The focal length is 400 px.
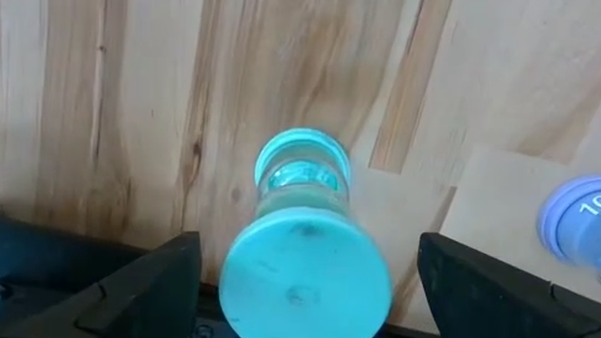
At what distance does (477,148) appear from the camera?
0.621 ft

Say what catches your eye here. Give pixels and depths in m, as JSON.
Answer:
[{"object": "teal cap", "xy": [304, 283], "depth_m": 0.099}]

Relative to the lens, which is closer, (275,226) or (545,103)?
(275,226)

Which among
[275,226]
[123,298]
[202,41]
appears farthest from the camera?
[202,41]

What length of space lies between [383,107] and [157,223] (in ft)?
0.410

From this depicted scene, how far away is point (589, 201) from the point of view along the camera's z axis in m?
0.184

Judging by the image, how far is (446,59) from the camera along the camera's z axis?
0.178 m

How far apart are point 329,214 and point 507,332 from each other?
0.042m

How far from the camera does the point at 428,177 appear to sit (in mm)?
194

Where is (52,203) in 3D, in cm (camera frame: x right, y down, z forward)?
(-12.9, 1.8, 19.9)

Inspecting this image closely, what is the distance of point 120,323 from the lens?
60 millimetres

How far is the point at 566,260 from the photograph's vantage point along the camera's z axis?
7.50 inches

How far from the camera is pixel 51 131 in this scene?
0.187m

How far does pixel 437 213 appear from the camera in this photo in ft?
0.654

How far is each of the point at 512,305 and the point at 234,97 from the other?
0.141 metres

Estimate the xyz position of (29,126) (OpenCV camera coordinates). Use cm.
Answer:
(-13.2, -2.1, 18.7)

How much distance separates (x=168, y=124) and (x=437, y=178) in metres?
0.129

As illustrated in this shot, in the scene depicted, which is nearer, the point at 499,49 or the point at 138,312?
the point at 138,312
